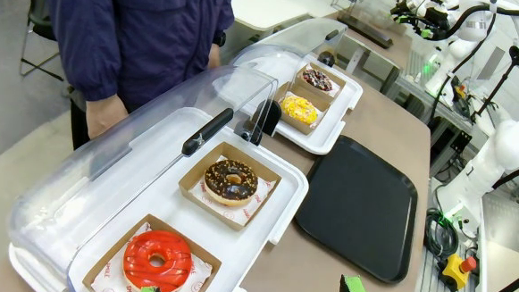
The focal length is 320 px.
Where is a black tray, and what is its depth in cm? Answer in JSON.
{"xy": [356, 210], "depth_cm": 63.1}
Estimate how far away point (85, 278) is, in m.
0.385
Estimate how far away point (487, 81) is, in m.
1.805
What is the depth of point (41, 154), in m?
1.517
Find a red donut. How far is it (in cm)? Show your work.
Location: (164, 245)
Edge pixels: (124, 253), (190, 268)
Span in pixels = √((190 - 124)² + (268 - 253)²) = 68 px
True span ≈ 9.2 cm
Distance = focal length × true span / span in pixels = 320 × 9.2 / 68 = 43.3 cm
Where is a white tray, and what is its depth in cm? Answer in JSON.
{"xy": [238, 249], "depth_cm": 49.4}
